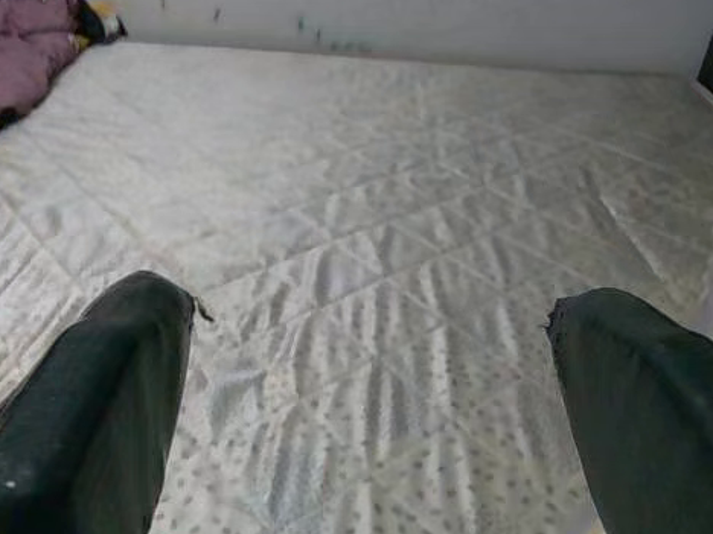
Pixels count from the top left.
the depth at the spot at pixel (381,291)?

Approx. 68 cm

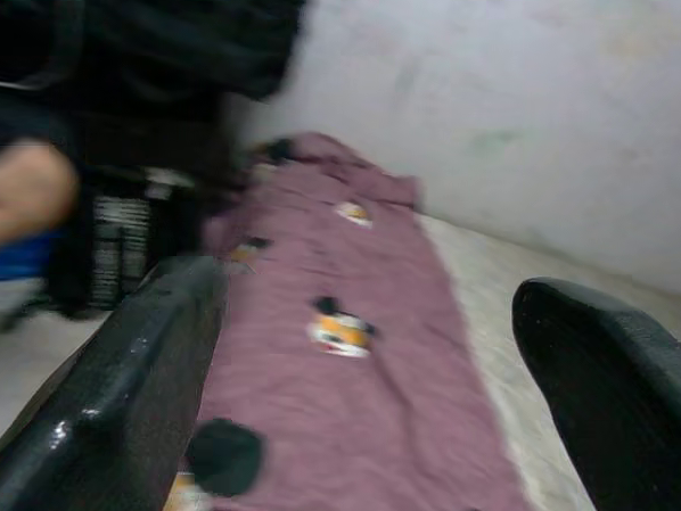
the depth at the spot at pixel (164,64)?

Approx. 83 cm

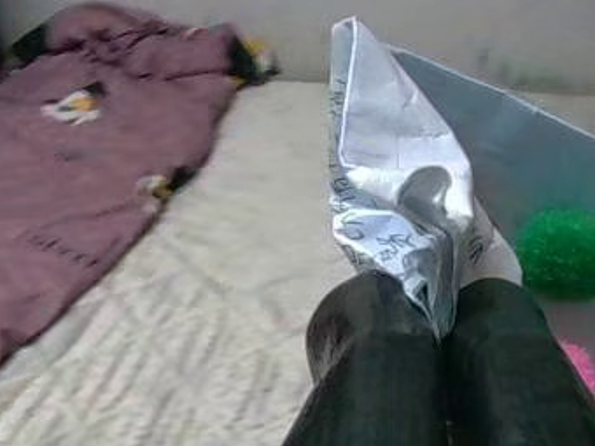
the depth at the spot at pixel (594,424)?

Approx. 6 cm

